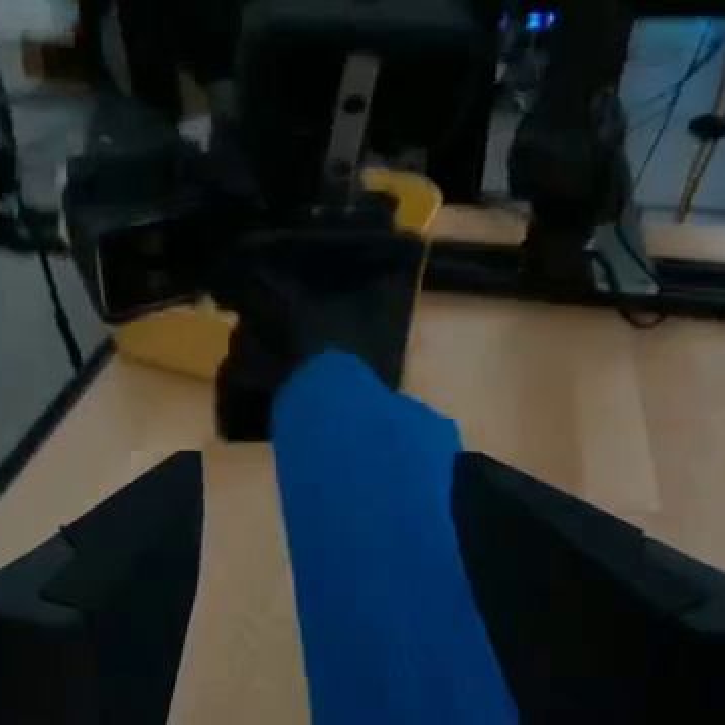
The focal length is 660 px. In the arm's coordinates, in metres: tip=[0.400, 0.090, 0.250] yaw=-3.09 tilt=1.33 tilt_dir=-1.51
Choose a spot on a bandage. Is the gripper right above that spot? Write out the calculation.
Bandage: at (381, 534)
Spot straight below the gripper: (327, 672)
Gap right in the image ≈ 0.014 m
Gap up in the image ≈ 0.023 m
Image right, in the arm's axes = (cos(yaw), sin(yaw)) = (cos(-3.09), sin(-3.09)) = (-0.999, -0.052)
Image up, in the arm's axes = (-sin(yaw), cos(yaw)) = (0.052, -0.999)
Move = gap right × image right + gap up × image up = 0.014 × (-0.999, -0.052) + 0.023 × (0.052, -0.999) = (-0.013, -0.024) m
Goal = tip + move = (0.400, 0.090) + (-0.013, -0.024) = (0.387, 0.066) m
Length of the move = √((-0.013)² + (-0.024)²) = 0.027 m
Lined up (within 0.02 m)? 0.027 ≥ 0.02, so no
